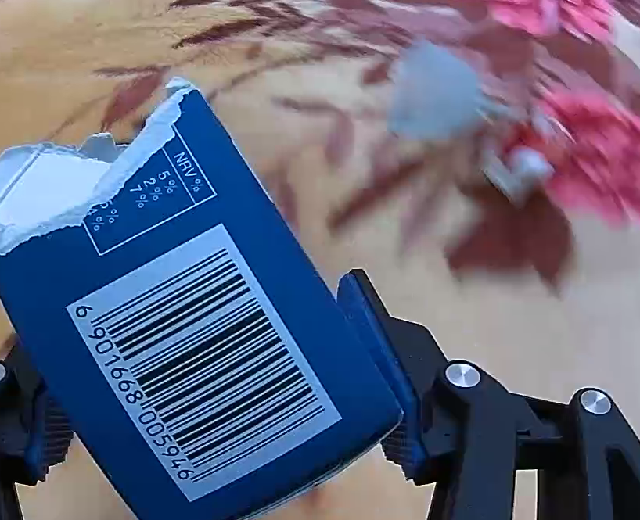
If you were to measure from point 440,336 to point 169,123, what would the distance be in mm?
196

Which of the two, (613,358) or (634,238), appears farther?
(634,238)

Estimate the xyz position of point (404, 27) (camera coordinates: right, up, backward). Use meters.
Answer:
(0.084, 0.207, -0.402)

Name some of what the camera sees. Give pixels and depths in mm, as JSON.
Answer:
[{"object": "grey scrap", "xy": [436, 92], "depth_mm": 286}, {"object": "yellow floral blanket", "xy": [84, 96], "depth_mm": 278}, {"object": "torn blue carton", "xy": [194, 338], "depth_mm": 78}]

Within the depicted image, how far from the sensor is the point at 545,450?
79 millimetres

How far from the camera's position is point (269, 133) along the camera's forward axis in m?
0.291

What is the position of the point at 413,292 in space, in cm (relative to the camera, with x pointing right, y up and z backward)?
(5.0, -1.8, -25.6)

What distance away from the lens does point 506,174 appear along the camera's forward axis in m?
0.299

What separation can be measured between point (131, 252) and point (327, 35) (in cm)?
34.9

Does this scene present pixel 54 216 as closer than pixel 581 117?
Yes

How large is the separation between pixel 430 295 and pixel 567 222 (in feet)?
0.426

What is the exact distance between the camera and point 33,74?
11.07 inches

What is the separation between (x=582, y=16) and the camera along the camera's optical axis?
0.484m

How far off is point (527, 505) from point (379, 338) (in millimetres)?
147

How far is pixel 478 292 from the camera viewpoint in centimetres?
26.3

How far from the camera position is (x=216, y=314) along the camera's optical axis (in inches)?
3.12

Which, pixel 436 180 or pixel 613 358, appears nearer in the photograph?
pixel 613 358

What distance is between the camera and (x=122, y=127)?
0.267 metres
